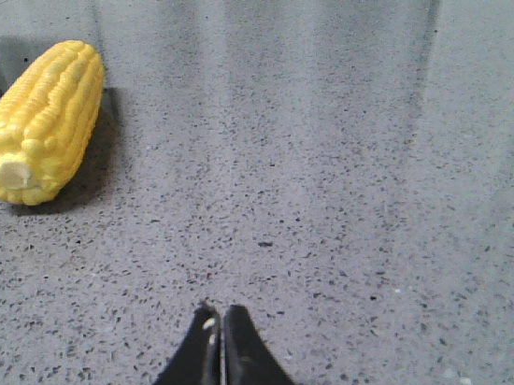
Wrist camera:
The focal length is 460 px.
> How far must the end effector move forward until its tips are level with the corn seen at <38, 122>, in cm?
The corn seen at <38, 122> is 11.4 cm ahead.
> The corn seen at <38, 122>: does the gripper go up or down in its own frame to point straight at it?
Move up.
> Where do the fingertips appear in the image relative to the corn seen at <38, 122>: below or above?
The fingertips appear below the corn seen at <38, 122> in the image.
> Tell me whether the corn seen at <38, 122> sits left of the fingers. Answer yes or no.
Yes.
